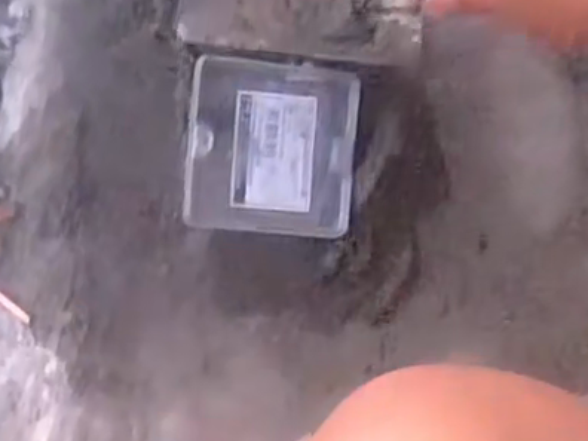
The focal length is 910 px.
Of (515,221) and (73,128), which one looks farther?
(515,221)

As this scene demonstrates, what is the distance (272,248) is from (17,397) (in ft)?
0.599

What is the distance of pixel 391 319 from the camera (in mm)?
597

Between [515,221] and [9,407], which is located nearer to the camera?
[9,407]

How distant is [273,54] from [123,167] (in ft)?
0.376

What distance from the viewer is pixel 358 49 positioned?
54.5 centimetres

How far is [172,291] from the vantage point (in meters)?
0.564

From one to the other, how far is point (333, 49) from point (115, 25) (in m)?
0.133

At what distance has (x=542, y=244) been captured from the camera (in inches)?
24.65

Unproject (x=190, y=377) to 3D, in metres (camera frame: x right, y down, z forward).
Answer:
(-0.064, 0.098, 0.566)

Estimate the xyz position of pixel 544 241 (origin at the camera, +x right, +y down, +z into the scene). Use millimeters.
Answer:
(168, 14, 626)

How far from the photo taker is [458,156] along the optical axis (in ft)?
1.997

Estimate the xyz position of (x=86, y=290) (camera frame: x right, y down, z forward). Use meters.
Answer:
(-0.128, 0.043, 0.555)

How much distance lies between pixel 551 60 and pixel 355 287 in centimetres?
20.4

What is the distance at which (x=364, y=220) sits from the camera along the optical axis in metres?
0.586

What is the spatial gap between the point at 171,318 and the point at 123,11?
0.628ft

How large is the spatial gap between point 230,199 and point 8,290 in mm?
149

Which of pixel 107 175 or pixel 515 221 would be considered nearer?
pixel 107 175

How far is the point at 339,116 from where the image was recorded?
0.562 m

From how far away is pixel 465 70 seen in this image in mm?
606

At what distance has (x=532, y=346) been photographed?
620mm
